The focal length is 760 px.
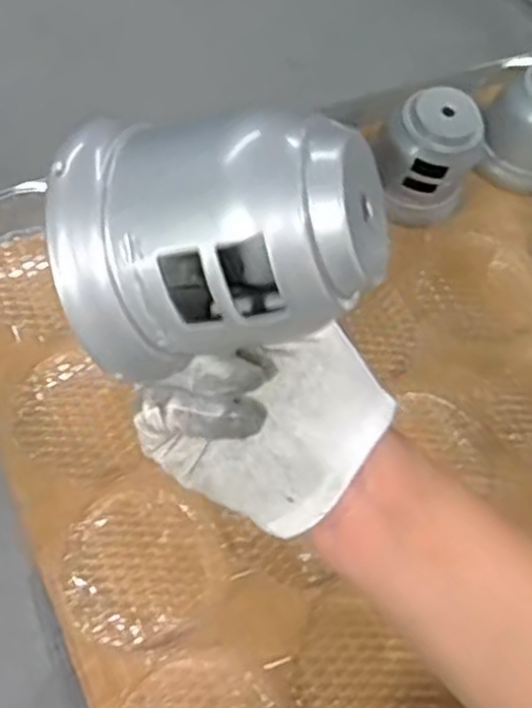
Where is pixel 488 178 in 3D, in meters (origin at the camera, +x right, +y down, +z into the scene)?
(0.182, -0.149, 0.670)

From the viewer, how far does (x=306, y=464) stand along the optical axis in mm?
282

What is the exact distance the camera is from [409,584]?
300 mm

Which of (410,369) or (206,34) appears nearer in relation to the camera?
(410,369)

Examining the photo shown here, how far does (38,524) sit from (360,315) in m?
0.277

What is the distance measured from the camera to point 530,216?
665 millimetres

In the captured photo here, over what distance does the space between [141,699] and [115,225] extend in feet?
1.116

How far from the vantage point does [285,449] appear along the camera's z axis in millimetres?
283

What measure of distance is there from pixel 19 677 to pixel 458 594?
279mm

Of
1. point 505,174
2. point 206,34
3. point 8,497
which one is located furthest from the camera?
point 206,34

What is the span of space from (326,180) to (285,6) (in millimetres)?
633

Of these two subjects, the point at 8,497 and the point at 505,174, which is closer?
the point at 8,497

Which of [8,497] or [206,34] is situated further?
[206,34]

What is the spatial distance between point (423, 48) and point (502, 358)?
1.120 ft

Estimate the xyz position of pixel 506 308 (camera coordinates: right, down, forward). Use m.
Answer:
(0.182, -0.037, 0.627)

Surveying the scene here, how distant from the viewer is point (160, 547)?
0.487 metres

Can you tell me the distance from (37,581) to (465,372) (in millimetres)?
337

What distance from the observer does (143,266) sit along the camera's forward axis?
0.217 m

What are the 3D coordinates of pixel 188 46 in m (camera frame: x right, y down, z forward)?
(-0.080, -0.316, 0.760)

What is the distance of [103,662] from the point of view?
458 mm

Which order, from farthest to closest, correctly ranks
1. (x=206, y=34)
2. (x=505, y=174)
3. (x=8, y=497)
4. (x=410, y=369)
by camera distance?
1. (x=206, y=34)
2. (x=505, y=174)
3. (x=410, y=369)
4. (x=8, y=497)

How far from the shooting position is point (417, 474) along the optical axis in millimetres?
304

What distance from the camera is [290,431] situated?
283 mm
